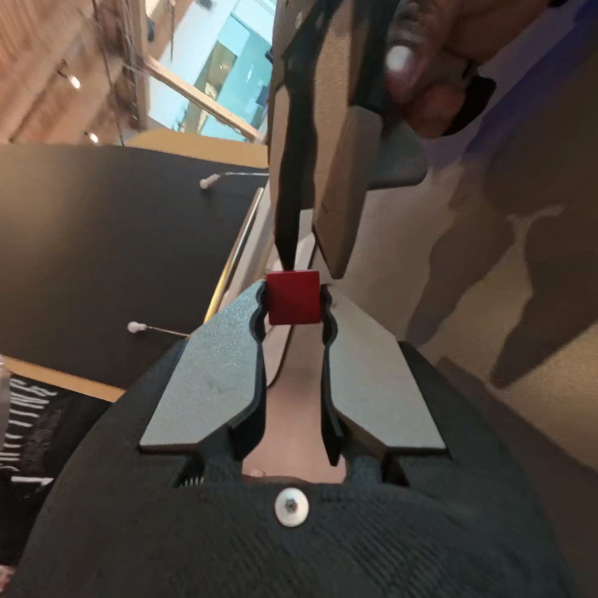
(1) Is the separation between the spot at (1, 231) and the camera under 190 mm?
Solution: no
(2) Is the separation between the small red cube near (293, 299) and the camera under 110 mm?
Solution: no
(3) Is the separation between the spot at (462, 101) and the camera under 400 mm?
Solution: yes
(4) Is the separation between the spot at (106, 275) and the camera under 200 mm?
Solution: no
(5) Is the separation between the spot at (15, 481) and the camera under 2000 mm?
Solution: yes
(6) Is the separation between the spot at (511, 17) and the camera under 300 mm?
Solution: yes
